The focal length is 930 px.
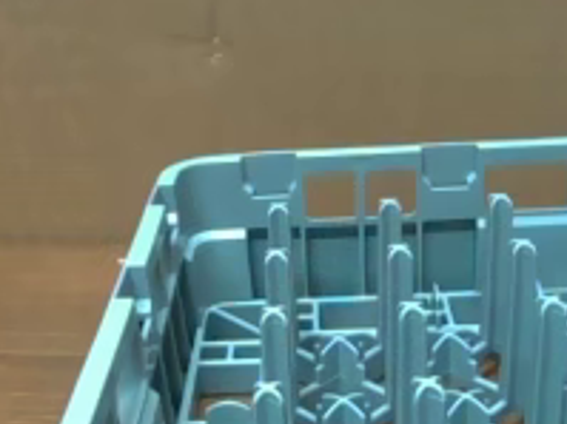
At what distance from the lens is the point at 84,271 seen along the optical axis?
0.622m

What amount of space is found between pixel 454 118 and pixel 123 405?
341mm

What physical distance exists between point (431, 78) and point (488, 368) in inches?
7.61

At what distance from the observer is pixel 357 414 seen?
15.56 inches

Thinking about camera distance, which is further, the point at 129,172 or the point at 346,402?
the point at 129,172

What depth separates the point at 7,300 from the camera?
1.926 ft

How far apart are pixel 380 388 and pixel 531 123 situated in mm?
224

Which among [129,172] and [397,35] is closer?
[397,35]

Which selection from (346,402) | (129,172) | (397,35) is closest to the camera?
(346,402)

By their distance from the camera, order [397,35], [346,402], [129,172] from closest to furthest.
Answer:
[346,402] → [397,35] → [129,172]

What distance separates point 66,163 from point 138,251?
276 mm

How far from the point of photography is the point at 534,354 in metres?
0.425

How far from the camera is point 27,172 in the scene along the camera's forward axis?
0.655 metres

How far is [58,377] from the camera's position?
1.628 ft

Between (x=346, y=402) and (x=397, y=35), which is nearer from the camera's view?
(x=346, y=402)

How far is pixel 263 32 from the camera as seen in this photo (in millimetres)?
588

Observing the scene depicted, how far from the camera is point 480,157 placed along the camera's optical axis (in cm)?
48.4

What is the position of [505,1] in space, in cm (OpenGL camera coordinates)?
(13.1, 12.4, -55.7)

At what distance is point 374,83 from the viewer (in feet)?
1.930

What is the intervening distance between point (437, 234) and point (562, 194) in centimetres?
7.9

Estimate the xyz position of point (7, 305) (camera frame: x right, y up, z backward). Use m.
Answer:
(-0.174, -0.060, -0.578)

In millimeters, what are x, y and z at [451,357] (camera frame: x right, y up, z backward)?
(84, -73, -459)
